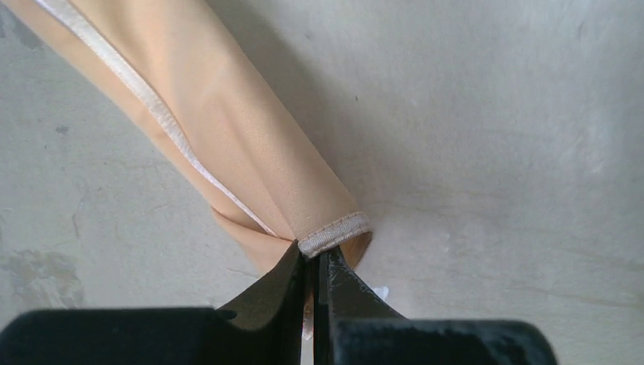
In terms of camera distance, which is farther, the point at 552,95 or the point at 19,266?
the point at 19,266

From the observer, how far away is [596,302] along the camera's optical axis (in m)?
0.173

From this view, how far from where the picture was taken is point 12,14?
0.772 feet

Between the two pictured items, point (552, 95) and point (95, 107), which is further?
point (95, 107)

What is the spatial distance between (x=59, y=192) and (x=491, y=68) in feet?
0.953

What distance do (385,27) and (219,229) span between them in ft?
0.498

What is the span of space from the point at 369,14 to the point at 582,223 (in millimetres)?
145

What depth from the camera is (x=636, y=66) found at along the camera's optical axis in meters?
0.147

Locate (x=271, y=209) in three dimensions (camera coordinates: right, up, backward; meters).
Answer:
(-0.024, -0.013, -0.170)

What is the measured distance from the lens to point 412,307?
20.2 cm

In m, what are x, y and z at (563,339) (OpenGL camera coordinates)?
(0.128, -0.083, -0.182)

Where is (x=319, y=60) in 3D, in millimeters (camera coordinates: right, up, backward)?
(-1, 63, -186)

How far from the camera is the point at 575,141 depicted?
0.160 metres

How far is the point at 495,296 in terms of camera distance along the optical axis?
0.612 ft

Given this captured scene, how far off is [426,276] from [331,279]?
112mm

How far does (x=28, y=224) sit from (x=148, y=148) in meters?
0.133

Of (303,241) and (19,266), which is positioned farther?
(19,266)

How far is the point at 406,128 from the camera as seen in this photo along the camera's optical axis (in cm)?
18.1

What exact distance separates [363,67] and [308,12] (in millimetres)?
40

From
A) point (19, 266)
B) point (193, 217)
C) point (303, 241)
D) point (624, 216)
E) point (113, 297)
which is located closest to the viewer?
point (303, 241)

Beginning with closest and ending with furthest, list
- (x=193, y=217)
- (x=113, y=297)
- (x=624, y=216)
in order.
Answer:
(x=624, y=216)
(x=193, y=217)
(x=113, y=297)

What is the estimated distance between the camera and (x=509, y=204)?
0.174 metres

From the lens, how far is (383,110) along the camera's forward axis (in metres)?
0.182
